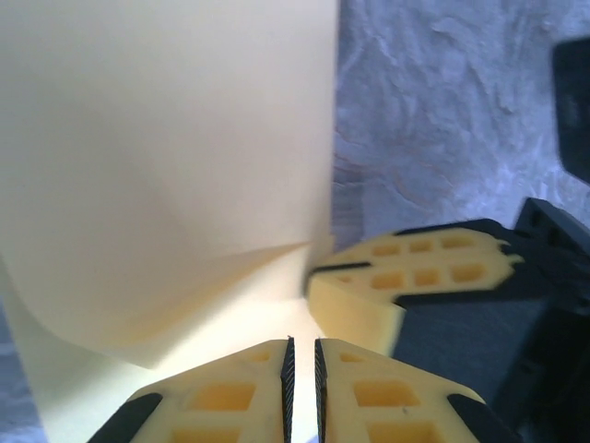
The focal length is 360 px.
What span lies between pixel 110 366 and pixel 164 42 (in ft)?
0.262

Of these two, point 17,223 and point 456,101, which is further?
point 456,101

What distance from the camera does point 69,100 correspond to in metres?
0.071

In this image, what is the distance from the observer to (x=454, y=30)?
0.161 m

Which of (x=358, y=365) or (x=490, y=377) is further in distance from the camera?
(x=490, y=377)

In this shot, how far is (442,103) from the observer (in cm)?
17.1

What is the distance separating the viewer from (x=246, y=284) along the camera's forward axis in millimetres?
116

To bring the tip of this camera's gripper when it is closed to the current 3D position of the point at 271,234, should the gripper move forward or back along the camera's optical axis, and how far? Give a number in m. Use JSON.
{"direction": "forward", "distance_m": 0.025}

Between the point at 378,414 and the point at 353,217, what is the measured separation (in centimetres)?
9.4

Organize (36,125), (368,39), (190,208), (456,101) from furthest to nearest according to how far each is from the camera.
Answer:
1. (456,101)
2. (368,39)
3. (190,208)
4. (36,125)

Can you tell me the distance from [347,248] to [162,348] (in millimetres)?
78

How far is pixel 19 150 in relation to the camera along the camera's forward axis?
0.068m

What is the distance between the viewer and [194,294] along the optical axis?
0.103 m

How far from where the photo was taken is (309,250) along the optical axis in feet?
0.432

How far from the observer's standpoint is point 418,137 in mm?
163

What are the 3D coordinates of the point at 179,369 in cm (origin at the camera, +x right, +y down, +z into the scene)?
(-3.5, 4.4, 10.6)

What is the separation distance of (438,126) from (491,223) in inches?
2.43

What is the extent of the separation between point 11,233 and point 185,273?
1.59 inches

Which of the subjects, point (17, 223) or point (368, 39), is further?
point (368, 39)

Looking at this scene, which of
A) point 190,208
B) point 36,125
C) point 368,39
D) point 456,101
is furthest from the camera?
point 456,101

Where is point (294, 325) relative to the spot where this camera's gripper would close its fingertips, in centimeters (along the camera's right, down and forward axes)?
(-0.3, 0.4, 4.4)

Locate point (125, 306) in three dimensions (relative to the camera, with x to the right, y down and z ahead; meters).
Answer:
(-0.044, 0.021, 0.090)

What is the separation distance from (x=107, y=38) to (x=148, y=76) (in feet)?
0.034

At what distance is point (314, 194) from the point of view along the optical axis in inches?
4.98

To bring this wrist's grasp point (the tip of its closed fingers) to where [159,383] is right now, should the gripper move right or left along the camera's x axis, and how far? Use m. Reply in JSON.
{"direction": "left", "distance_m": 0.027}

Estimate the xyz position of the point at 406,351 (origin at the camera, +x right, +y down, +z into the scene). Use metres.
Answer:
(0.030, 0.037, 0.103)

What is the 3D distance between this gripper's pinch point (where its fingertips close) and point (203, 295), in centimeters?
3.5
